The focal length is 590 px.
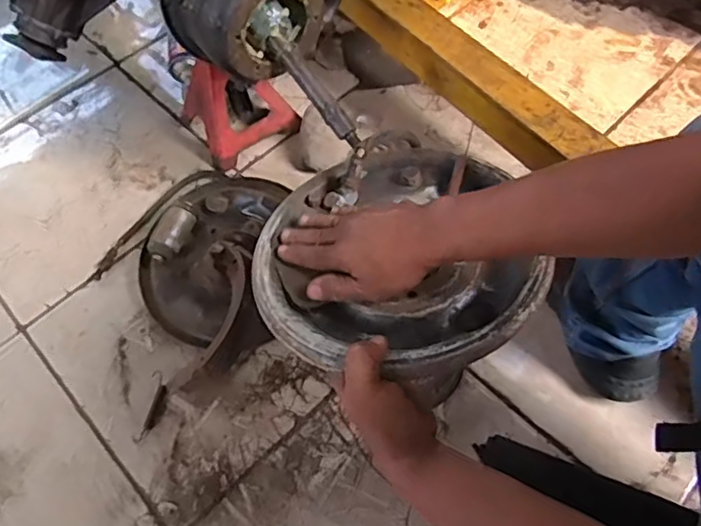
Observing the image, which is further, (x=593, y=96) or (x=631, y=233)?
(x=593, y=96)

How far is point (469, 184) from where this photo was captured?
60.2 cm

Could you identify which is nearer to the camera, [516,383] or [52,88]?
[516,383]

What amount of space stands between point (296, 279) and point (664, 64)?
892mm

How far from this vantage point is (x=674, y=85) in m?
1.025

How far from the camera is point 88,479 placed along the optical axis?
30.67 inches

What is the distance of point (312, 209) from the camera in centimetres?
61.1

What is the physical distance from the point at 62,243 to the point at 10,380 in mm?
230

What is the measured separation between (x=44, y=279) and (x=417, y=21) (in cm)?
71.3

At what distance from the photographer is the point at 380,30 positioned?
3.343 ft

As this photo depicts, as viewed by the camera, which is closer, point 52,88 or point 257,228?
point 257,228

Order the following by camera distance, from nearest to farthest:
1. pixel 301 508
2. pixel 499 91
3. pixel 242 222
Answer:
pixel 301 508 → pixel 499 91 → pixel 242 222

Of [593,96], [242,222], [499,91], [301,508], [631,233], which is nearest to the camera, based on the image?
[631,233]

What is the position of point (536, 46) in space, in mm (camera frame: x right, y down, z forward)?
(357, -417, 1113)

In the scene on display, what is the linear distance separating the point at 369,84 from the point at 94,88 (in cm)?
53.3

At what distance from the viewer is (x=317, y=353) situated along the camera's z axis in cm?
48.5

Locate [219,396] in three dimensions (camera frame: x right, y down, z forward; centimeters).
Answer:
(-17.9, 18.3, 82.3)

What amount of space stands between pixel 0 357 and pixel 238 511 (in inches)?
16.82

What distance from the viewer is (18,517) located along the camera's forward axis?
767 millimetres

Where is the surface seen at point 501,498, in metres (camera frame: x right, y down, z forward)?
(0.102, 0.159, 0.393)

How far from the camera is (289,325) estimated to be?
0.510 meters

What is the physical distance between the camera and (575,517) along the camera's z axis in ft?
1.258

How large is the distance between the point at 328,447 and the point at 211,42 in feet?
1.741
